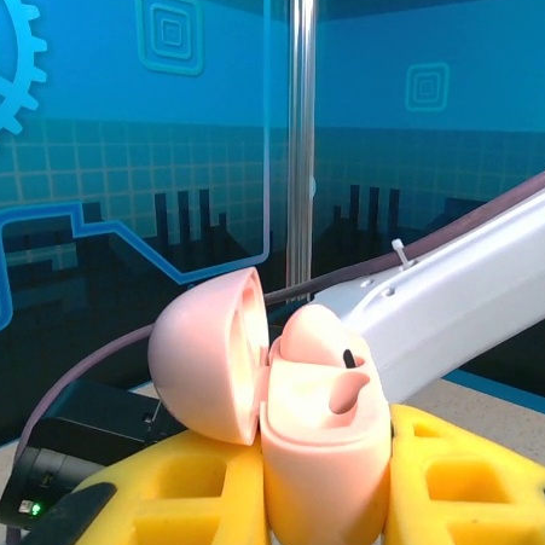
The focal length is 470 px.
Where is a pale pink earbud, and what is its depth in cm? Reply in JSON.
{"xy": [314, 337], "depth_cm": 8.7}
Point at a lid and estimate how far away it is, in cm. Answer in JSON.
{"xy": [209, 341], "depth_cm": 6.4}
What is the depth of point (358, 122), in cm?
86.8
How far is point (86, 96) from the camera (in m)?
0.624
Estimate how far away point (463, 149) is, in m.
0.759
